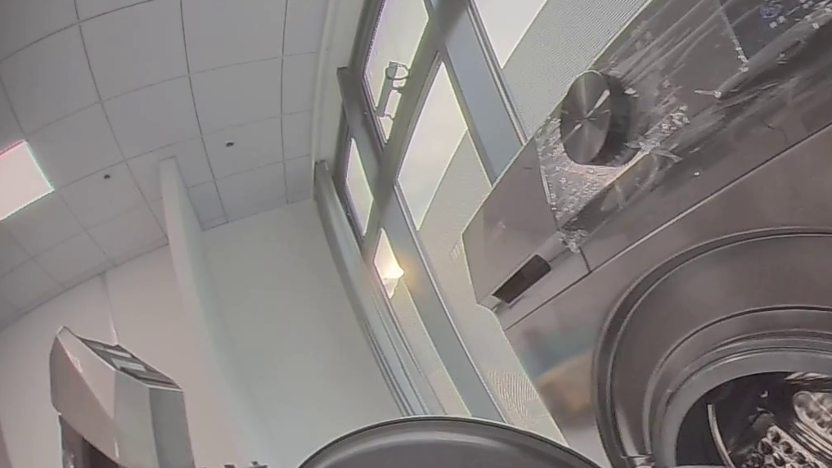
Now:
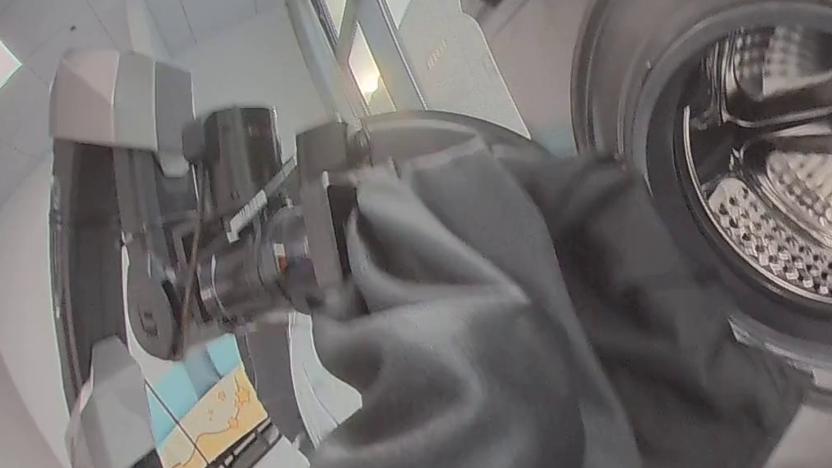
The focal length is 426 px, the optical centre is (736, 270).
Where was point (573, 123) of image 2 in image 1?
[597, 423]
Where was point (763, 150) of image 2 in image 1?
[789, 390]
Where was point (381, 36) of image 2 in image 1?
[404, 240]
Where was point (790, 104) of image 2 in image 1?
hidden
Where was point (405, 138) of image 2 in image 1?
[430, 450]
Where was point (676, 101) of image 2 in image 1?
[699, 407]
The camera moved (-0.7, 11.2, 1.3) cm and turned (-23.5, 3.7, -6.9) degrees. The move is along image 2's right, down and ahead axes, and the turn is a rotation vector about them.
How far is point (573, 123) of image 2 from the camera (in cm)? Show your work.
Match in image 1: (597, 423)
Lens distortion: too large to triangulate
Depth ≈ 39.7 cm
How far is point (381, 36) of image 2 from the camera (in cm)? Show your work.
Match in image 1: (404, 240)
Lens distortion: too large to triangulate
Depth ≈ 179.5 cm
